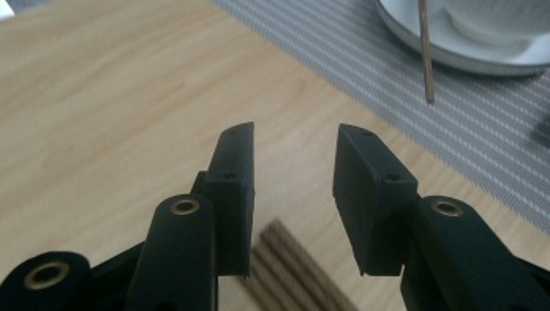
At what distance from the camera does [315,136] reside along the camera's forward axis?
0.241 meters

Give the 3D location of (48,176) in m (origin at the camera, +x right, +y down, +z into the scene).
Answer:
(-0.145, 0.013, 0.214)

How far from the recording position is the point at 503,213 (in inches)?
8.39

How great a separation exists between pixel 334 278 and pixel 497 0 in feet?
0.728

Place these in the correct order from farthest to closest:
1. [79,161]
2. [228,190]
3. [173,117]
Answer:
[173,117] > [79,161] > [228,190]

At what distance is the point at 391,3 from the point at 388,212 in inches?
12.00

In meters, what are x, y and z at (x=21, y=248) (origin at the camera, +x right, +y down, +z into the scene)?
(-0.141, 0.052, 0.187)

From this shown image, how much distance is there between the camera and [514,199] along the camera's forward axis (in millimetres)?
219

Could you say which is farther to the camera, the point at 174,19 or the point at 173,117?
the point at 174,19

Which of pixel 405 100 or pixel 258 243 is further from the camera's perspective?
pixel 405 100

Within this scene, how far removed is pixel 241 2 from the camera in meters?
0.336

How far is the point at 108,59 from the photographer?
0.281 meters

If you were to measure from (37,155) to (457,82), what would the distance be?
0.317 metres

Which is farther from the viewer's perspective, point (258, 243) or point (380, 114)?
point (380, 114)

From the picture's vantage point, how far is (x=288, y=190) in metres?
0.216

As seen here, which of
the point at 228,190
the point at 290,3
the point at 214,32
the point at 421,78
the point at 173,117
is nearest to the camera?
the point at 228,190

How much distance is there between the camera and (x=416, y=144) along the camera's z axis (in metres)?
0.241

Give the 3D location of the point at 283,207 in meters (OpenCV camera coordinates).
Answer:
(0.005, 0.031, 0.209)

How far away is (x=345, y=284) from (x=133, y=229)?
0.400 ft

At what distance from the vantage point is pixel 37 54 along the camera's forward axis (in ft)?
0.925

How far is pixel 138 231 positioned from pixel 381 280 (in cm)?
13.8

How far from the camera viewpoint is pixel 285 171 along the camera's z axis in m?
0.224

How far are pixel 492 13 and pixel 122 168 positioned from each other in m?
0.283
